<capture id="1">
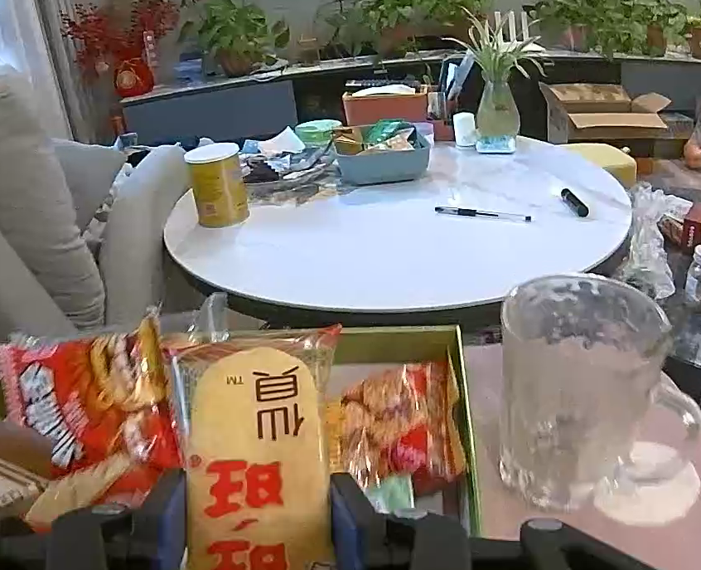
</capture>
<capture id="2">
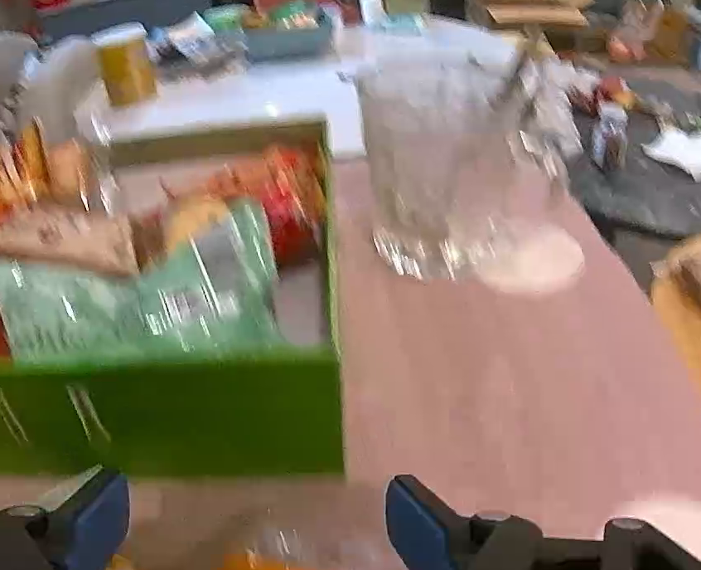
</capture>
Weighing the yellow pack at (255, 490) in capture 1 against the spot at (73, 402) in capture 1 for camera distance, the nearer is the yellow pack at (255, 490) in capture 1.
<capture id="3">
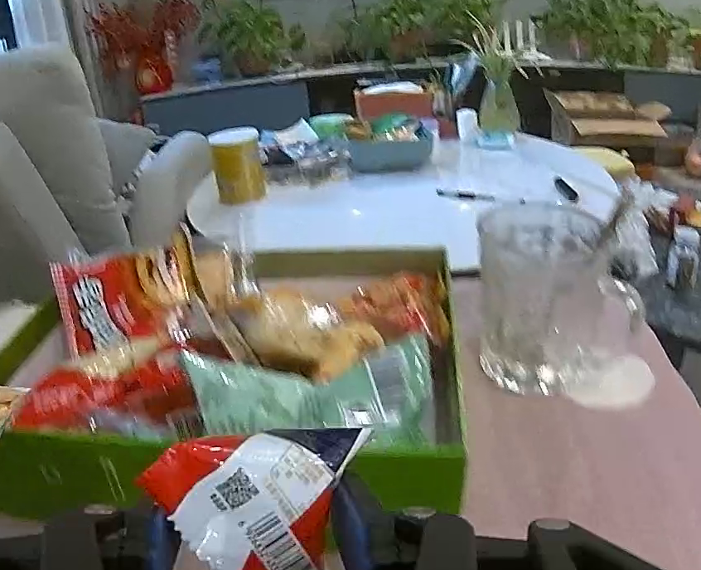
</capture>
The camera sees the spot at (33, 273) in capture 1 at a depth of 24.7 inches.
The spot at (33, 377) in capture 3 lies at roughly 14.6 inches from the camera.
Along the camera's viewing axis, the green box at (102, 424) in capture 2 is 8.2 inches out.
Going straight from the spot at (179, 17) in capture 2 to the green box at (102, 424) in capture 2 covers 91.7 inches.
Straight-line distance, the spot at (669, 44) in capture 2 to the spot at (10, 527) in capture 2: 111.0 inches.
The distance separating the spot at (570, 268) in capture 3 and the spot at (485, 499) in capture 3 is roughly 5.3 inches.
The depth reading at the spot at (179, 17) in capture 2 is 86.1 inches.
